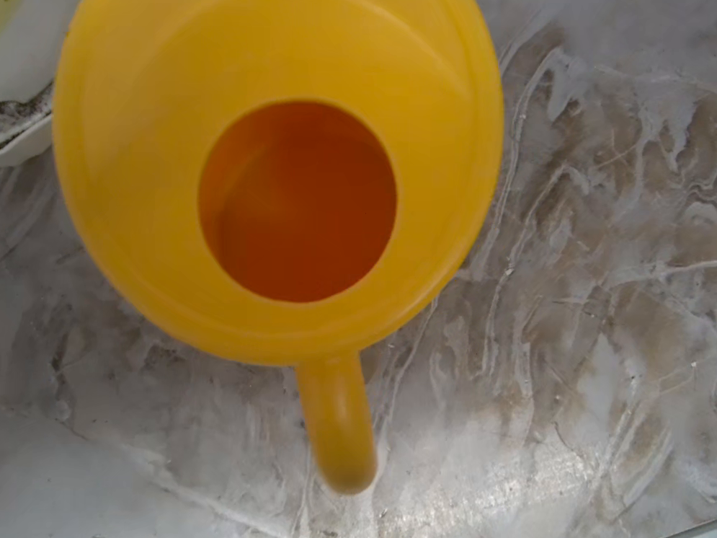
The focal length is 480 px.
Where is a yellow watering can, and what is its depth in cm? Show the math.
Location: (278, 87)
Endpoints: (58, 67), (471, 244)
Span in the image = √((471 − 58)² + (244 − 67)²) = 449 px
Physical span ≈ 9.1 cm
Distance from the camera = focal length × physical span ÷ span in the image = 480 × 9.1 ÷ 449 = 9.7 cm
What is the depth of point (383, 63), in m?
0.098
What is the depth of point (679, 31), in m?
0.215
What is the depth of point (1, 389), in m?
0.218
